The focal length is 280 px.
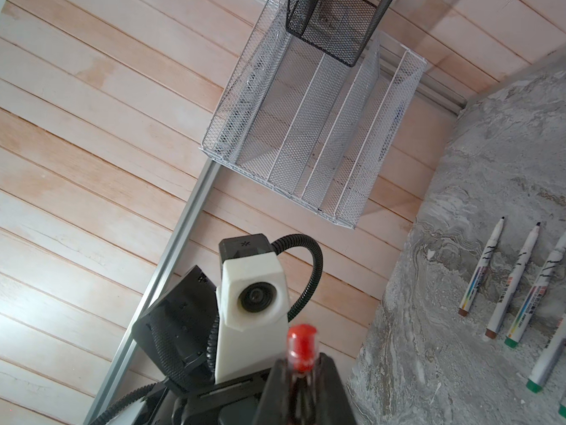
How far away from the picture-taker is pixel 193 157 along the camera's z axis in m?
0.622

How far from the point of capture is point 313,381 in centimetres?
8.1

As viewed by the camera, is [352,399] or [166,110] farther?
[166,110]

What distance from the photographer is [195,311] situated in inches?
9.09

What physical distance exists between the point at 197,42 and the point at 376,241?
0.568 metres

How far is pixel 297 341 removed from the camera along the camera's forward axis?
0.086m

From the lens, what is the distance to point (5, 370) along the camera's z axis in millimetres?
609

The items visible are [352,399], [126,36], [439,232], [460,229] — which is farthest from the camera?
[126,36]

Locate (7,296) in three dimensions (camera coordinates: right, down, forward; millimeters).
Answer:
(-555, 160, 610)

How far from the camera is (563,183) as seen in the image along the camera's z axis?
11.68 inches

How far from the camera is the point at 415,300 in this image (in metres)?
0.462

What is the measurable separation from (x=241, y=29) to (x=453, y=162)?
51.4 centimetres

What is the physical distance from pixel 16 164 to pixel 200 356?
0.642 meters

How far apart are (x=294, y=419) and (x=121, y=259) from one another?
25.11 inches

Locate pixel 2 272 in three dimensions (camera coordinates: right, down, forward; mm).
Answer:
(-565, 114, 609)

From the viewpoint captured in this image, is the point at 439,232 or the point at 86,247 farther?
the point at 86,247

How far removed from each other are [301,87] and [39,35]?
53.9 centimetres

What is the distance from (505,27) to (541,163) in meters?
0.242

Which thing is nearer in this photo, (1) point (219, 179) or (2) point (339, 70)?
(2) point (339, 70)

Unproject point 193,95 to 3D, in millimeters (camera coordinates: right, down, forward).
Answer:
(-189, -235, 621)

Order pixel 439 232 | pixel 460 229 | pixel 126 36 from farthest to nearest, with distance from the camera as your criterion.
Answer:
pixel 126 36
pixel 439 232
pixel 460 229

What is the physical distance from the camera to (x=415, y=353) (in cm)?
41.0

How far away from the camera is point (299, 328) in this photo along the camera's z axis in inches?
3.48
